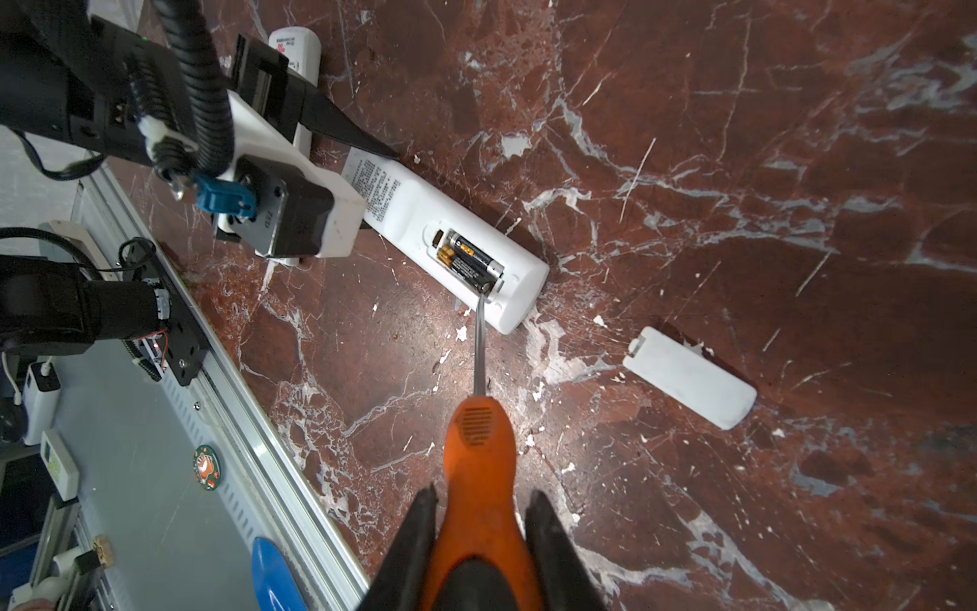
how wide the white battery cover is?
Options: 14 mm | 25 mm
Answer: 25 mm
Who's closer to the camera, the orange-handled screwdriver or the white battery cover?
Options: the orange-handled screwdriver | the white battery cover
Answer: the orange-handled screwdriver
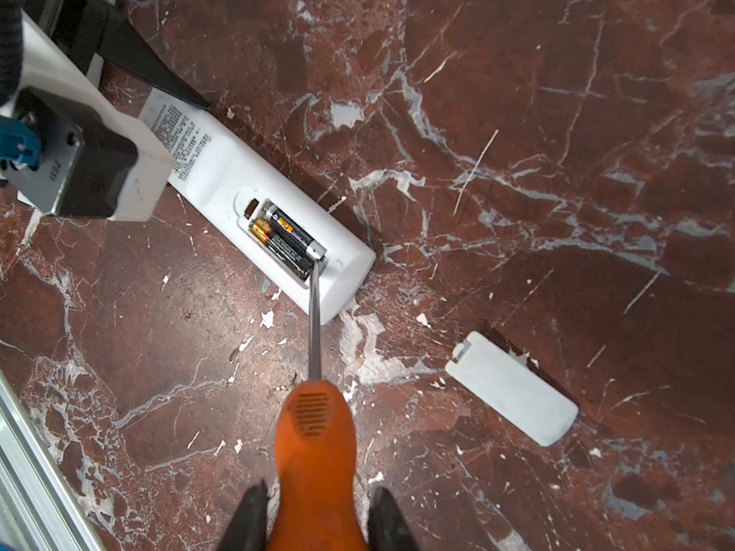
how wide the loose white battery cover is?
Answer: 25 mm
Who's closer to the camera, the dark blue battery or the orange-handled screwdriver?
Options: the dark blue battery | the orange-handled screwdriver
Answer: the orange-handled screwdriver
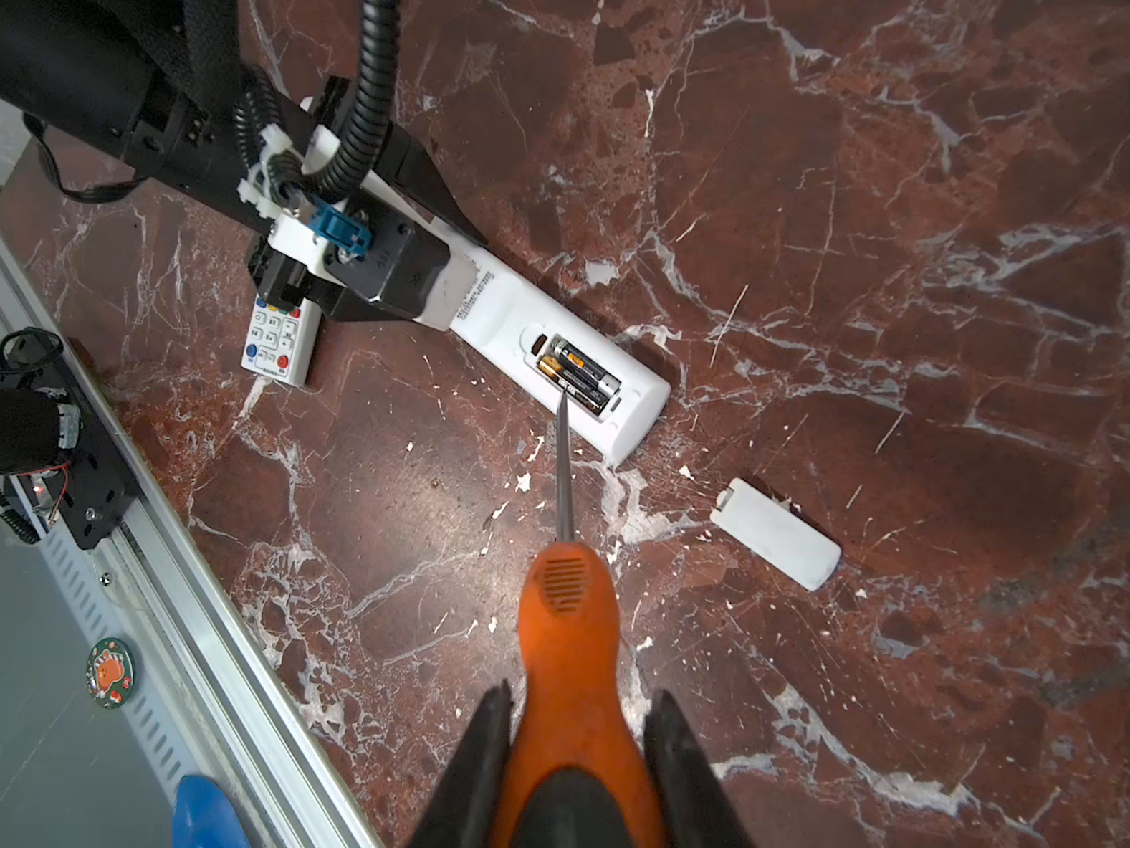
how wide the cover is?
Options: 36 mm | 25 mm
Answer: 25 mm
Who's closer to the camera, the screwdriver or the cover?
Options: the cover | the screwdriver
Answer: the screwdriver
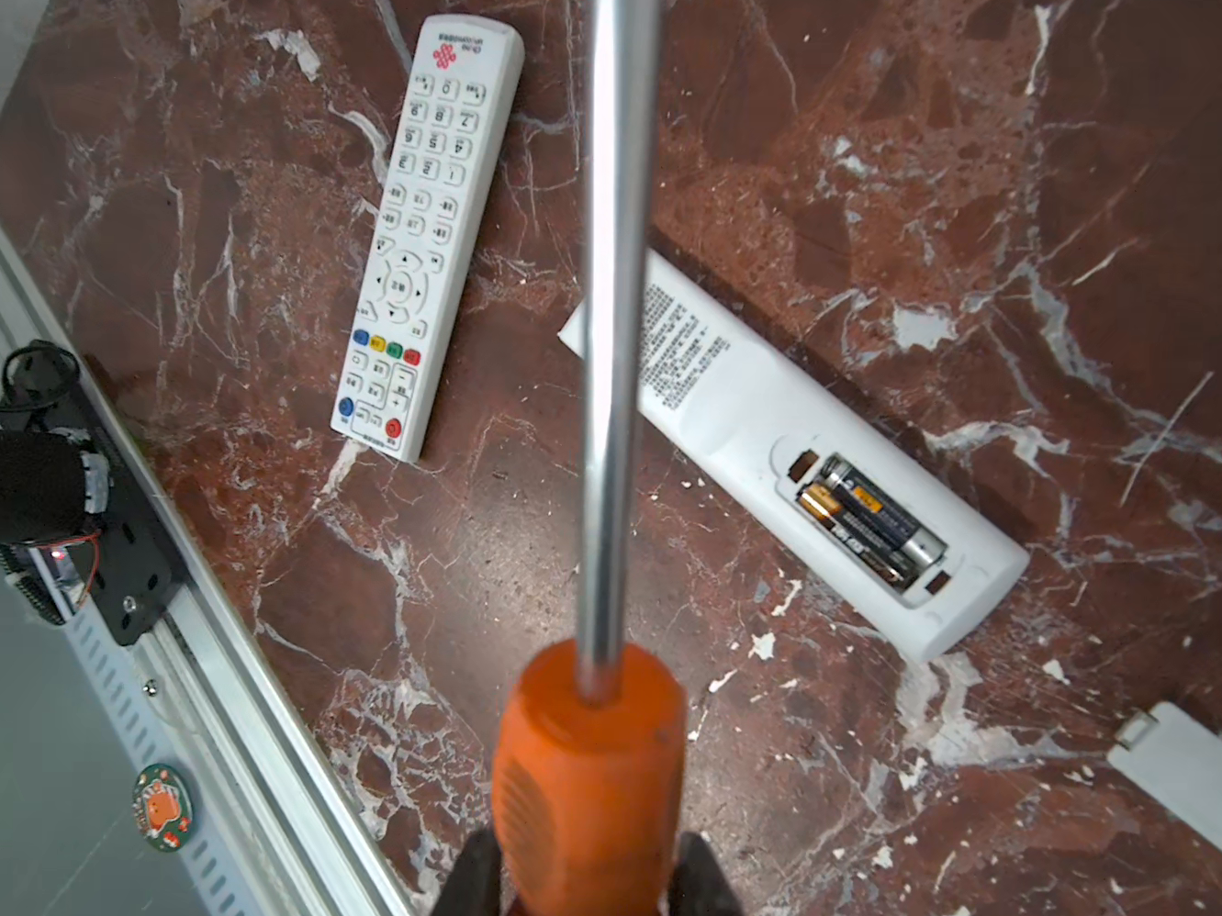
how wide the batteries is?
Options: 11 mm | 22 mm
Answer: 22 mm
